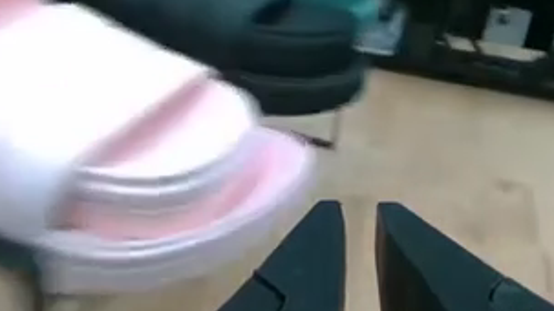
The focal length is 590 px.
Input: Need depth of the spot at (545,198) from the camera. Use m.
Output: About 0.524 metres.
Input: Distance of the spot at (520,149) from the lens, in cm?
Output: About 60.0 centimetres.
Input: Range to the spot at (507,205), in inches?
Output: About 20.2 inches.
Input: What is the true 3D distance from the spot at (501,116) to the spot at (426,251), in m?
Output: About 0.625 metres.
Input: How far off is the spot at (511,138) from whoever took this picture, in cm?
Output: About 61.8 centimetres.
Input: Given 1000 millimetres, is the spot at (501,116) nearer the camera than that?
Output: Yes.
